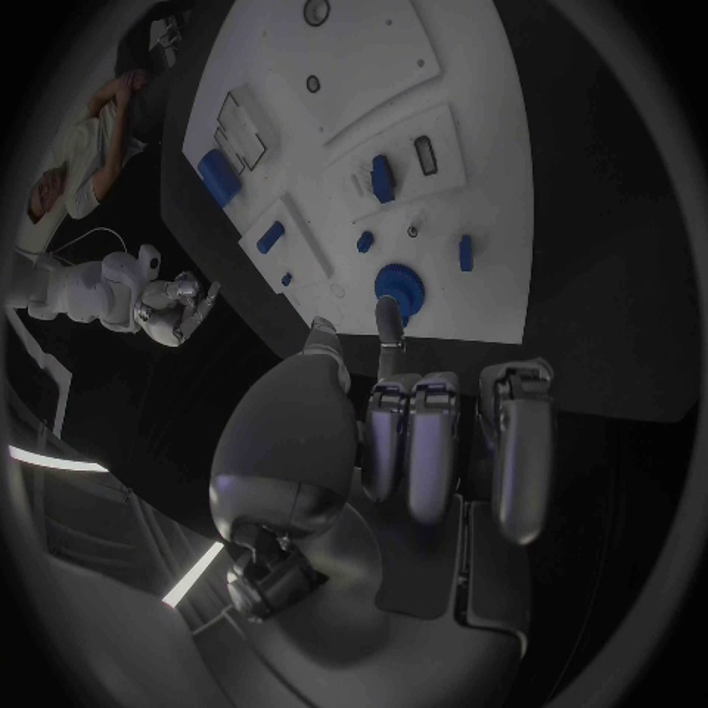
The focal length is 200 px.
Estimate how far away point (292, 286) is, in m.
0.302
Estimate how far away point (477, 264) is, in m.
0.162
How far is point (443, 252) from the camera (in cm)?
17.2
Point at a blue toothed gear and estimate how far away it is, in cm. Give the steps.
Position in the image: (398, 280)
Opposite edges: (382, 269), (419, 309)
Apparent size = √((419 - 382)² + (309 - 269)²) = 54 px
Actual size ≈ 5.6 cm
Depth = focal length · actual size / apparent size = 200 · 5.6 / 54 = 20.7 cm
